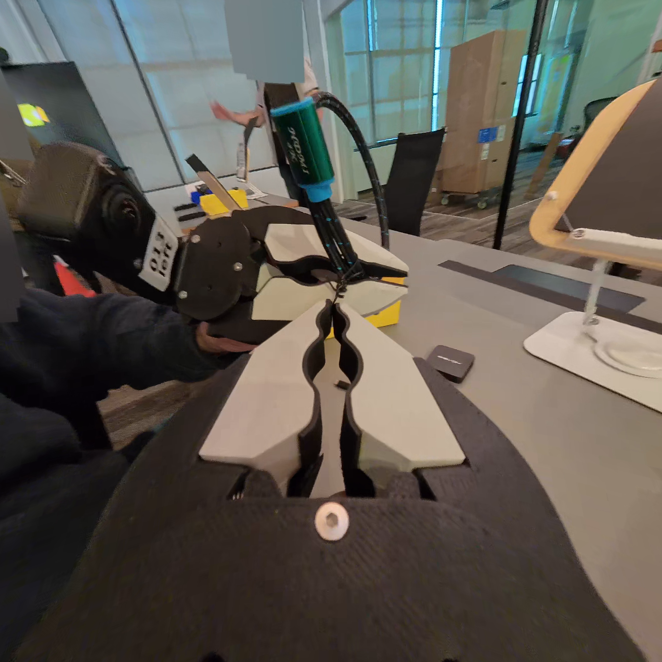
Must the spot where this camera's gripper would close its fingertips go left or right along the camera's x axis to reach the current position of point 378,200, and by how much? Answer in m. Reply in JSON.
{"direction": "right", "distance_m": 0.035}

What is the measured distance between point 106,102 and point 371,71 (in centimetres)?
412.3

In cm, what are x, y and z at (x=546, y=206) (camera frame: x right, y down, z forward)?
(31.3, -18.0, 40.3)

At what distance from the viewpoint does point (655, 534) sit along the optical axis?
239 mm

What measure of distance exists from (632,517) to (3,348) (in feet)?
1.899

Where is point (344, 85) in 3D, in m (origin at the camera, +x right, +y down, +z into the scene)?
(0.224, -3.941, 4.462)

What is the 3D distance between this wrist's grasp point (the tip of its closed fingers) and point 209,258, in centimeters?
9.2

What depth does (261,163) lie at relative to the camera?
4693 millimetres

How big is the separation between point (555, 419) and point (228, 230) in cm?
41.5

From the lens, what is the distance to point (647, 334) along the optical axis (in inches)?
16.71

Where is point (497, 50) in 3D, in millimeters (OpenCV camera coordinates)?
(1655, -2796, 2769)

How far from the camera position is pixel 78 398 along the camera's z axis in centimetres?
32.1

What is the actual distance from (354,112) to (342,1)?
1456mm

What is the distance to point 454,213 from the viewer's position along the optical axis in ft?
11.785

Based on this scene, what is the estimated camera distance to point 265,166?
4.736 m

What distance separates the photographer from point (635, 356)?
38.7cm

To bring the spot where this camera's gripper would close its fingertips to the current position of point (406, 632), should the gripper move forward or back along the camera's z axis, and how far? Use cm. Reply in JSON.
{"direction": "back", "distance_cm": 11.4}

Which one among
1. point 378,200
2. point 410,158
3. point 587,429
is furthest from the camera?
point 410,158

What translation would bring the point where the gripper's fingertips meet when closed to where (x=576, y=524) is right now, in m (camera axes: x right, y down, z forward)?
(0.222, 0.191, 0.099)

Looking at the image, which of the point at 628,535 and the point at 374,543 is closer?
the point at 374,543

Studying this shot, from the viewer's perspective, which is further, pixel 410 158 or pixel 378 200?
pixel 410 158

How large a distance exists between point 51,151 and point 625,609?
441mm

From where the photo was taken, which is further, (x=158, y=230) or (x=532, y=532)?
(x=158, y=230)

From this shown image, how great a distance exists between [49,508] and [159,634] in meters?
0.212

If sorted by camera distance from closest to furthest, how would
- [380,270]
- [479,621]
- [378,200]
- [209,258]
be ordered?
[479,621], [380,270], [209,258], [378,200]

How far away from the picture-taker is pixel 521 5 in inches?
130.35

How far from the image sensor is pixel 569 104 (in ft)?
13.512
